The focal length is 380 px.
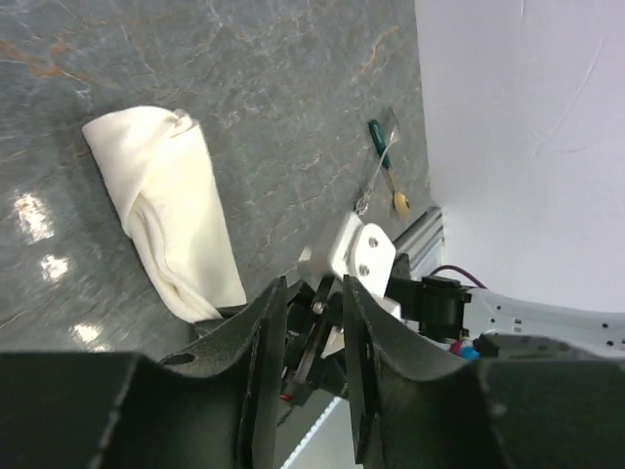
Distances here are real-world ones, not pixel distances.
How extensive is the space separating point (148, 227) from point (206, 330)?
9.2 centimetres

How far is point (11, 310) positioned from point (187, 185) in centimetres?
13.6

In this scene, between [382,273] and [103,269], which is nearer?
[382,273]

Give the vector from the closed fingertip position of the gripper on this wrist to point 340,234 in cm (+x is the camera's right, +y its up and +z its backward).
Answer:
(1.3, 1.9, -4.3)

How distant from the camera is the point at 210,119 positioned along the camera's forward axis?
0.337m

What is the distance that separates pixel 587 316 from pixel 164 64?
49.7cm

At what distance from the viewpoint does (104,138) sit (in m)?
0.249

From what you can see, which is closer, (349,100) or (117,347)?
(117,347)

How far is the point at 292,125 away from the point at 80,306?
27.4 cm

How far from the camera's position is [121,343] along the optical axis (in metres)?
0.285

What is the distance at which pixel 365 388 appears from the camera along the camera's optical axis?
7.7 centimetres

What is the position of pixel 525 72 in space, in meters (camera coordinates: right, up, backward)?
(0.355, 0.279, -0.647)

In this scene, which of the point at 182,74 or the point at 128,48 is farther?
the point at 182,74

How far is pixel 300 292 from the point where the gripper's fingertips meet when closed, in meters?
0.095

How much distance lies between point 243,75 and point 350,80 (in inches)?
7.75

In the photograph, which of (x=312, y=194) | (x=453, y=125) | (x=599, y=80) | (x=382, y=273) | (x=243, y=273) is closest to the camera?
(x=382, y=273)

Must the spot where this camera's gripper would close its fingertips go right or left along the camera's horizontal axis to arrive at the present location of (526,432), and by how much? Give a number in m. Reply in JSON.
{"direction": "right", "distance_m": 0.019}

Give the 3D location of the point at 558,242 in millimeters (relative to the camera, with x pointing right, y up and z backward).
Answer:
(462, -13, -731)

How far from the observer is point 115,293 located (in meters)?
0.279

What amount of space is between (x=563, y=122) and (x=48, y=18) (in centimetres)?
71.9

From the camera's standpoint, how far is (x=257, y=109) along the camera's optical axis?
381mm

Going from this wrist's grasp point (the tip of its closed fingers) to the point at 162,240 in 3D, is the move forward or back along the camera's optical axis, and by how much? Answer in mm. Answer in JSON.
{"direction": "forward", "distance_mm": 130}

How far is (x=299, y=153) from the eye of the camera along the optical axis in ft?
1.438

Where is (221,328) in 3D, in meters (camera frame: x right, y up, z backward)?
(-0.024, -0.023, -0.095)

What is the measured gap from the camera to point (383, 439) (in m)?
0.066

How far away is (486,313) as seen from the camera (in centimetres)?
48.7

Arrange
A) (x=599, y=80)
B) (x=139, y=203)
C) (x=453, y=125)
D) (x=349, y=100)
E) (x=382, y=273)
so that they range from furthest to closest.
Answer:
(x=453, y=125) → (x=599, y=80) → (x=349, y=100) → (x=139, y=203) → (x=382, y=273)
